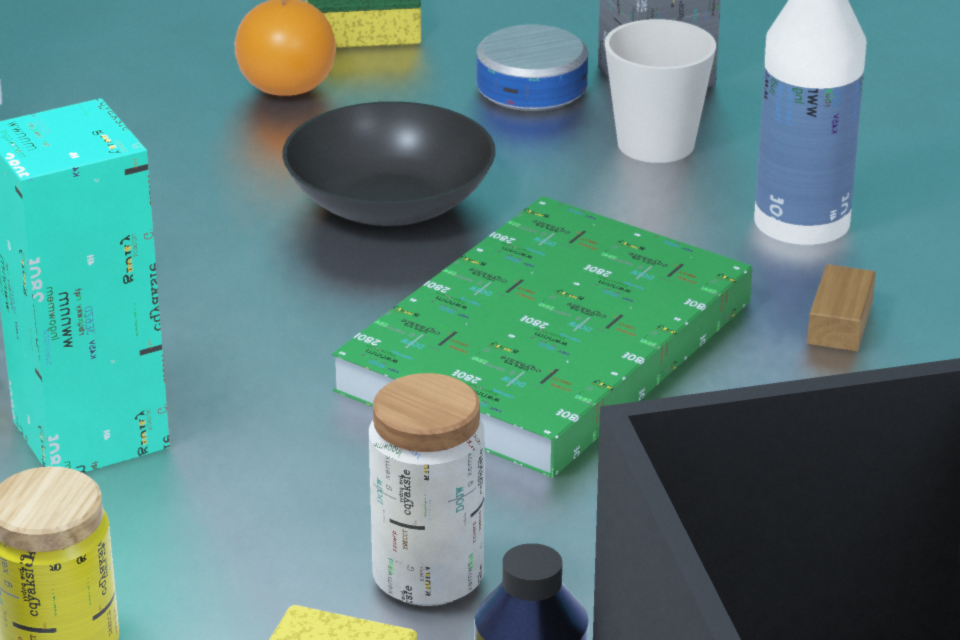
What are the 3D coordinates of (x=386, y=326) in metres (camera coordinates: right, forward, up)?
(-0.059, 1.642, -0.004)

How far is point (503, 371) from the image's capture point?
1.598 meters

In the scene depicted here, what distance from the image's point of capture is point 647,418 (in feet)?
4.010

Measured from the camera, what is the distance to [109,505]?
152.7cm

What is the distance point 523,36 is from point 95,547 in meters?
0.743

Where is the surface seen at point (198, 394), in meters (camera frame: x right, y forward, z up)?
(-0.177, 1.627, -0.047)

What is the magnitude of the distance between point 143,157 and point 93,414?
0.169 metres

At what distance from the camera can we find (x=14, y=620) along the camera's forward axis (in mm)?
1373

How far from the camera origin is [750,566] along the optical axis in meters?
1.286

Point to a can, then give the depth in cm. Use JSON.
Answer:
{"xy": [532, 67], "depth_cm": 193.4}

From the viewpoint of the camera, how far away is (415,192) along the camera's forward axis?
183.7cm

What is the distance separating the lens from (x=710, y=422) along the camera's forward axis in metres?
1.232

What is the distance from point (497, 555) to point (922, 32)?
0.766 metres

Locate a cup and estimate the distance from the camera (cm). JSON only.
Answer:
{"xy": [658, 86], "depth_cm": 183.8}

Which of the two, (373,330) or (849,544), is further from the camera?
(373,330)

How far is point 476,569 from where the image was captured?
1446 millimetres

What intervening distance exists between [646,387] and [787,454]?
373 millimetres

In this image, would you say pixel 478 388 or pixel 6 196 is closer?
pixel 6 196

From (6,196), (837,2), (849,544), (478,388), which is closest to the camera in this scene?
(849,544)
